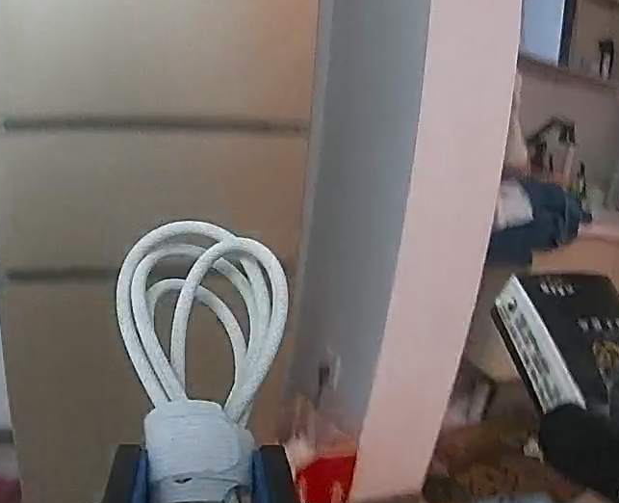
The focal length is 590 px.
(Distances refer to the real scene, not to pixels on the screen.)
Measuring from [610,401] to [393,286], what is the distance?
109.5 centimetres

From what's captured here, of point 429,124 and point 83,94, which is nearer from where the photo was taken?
point 83,94

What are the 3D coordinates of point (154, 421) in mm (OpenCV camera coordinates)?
(-31, 34, 112)

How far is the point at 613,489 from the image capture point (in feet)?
0.39

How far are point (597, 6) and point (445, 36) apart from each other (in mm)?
1042

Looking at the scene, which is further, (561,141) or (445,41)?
(561,141)

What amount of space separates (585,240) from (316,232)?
0.71 meters

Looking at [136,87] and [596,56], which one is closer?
[136,87]

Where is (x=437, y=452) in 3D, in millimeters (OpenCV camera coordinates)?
(423, 620, 1775)

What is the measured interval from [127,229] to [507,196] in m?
0.85

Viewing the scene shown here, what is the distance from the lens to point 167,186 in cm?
91.7

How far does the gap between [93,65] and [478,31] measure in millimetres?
758

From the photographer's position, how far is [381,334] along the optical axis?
128.5 cm

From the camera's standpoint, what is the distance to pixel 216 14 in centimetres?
86.4

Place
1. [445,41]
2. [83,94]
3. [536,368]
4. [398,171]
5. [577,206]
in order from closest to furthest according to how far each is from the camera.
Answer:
[536,368] → [83,94] → [445,41] → [398,171] → [577,206]

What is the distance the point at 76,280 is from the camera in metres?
0.90

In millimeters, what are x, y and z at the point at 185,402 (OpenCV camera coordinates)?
(-25, 31, 115)

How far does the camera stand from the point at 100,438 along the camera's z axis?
1.01 metres

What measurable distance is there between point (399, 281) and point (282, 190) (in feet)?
1.23

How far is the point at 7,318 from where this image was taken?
87.7 centimetres

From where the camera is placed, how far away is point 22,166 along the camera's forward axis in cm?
82.2

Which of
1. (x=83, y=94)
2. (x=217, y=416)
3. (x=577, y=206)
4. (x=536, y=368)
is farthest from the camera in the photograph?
(x=577, y=206)

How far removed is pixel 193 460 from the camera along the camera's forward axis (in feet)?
0.35
